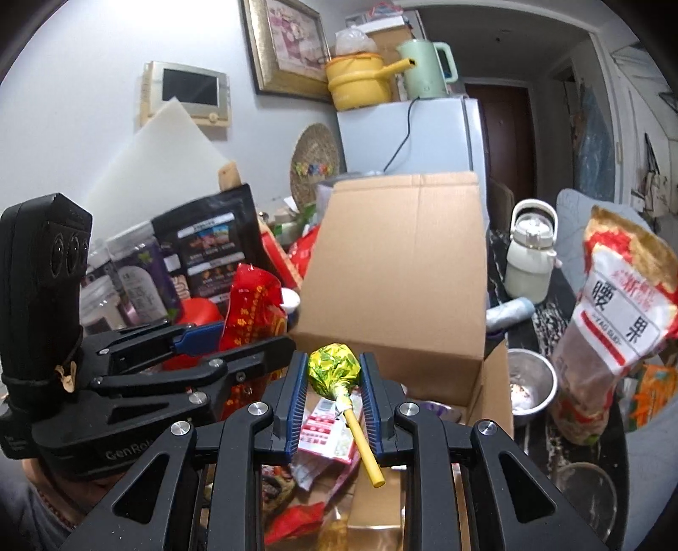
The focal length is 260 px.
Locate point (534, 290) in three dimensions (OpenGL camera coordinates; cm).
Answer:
(36.7, -0.2, -37.4)

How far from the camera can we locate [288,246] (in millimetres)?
650

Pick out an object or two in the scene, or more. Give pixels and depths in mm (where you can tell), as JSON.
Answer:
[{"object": "fridge", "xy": [423, 135], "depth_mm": 723}, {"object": "steel bowl", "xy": [529, 381], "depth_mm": 248}, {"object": "lollipop", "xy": [334, 365], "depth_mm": 107}, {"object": "red packet", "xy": [250, 305], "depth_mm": 129}, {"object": "white kettle", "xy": [529, 254], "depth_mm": 355}, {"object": "large cashew bag", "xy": [614, 321]}]

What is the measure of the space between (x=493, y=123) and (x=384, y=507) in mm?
3821

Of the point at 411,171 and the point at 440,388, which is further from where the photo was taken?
the point at 411,171

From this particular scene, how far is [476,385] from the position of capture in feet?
0.760

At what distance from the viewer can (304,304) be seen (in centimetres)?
33.0

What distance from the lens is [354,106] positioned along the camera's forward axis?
2.458 feet

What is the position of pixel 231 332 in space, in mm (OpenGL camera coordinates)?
(-55, -23, -130)

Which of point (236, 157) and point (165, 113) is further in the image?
point (236, 157)

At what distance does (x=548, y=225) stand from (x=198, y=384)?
52.5 centimetres

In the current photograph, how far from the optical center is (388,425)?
0.237 feet

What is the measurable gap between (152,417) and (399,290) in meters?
0.265

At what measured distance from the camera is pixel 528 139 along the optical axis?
2241mm

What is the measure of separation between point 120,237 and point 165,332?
144 mm

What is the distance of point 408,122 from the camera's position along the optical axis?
71.7cm

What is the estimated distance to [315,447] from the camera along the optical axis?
0.213m

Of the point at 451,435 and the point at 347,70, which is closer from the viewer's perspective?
the point at 451,435
